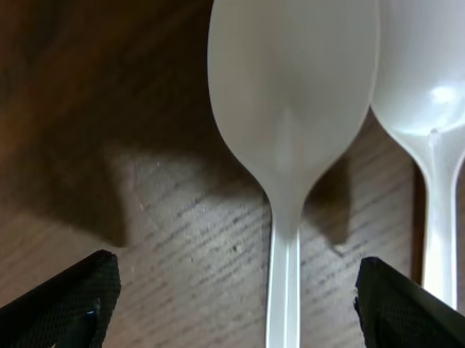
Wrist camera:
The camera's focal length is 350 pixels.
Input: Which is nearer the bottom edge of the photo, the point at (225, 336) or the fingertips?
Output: the point at (225, 336)
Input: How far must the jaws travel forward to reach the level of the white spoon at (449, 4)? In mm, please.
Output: approx. 16mm
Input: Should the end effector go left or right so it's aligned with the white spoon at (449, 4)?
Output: right
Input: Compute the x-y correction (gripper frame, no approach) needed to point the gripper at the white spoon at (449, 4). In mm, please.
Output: right: 50mm and up: 70mm
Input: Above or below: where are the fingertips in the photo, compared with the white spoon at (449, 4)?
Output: below
